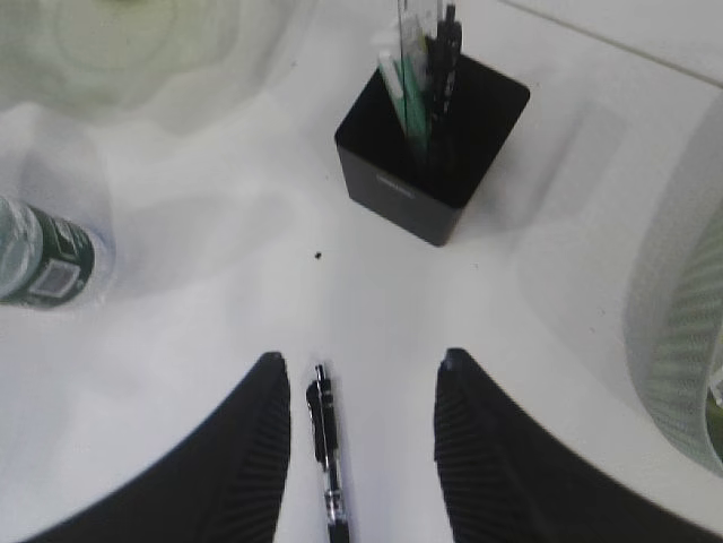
Measured from the camera, the black pen holder at x=425, y=203 is 10.9 in away.
The black pen holder at x=425, y=203 lies to the gripper's right.
